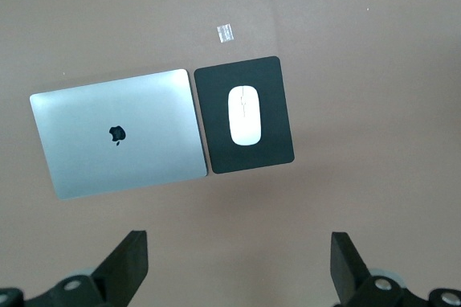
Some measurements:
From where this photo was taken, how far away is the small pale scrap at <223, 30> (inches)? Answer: 22.6 in
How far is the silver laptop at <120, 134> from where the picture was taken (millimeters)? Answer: 595 mm
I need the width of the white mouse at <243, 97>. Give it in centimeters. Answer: 5.7 cm
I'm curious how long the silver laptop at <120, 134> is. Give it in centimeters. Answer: 30.6 cm
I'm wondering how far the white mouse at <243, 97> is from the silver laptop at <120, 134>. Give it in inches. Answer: 9.7 in
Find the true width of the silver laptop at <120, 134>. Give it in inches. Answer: 8.3 in
